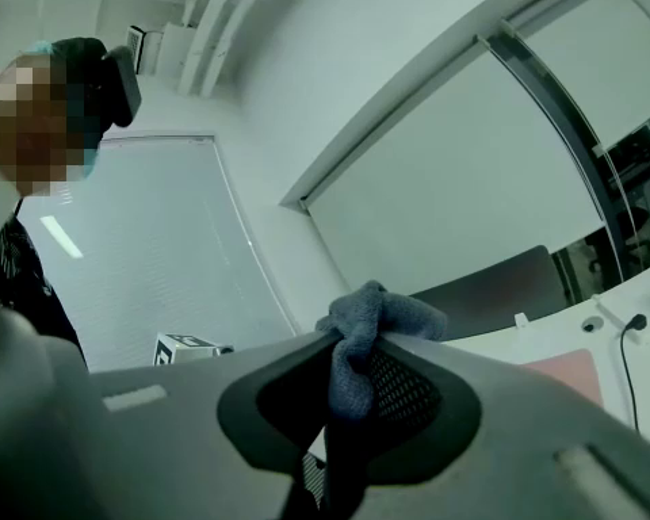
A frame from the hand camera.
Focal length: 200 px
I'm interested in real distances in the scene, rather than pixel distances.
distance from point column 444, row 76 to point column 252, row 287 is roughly 1228 millimeters
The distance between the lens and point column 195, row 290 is 865 millimeters.
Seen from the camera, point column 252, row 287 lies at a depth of 1010 millimeters.
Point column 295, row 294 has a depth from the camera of 1060 millimeters.
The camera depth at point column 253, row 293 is 1006 millimeters.
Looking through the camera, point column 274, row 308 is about 1038 millimeters away.
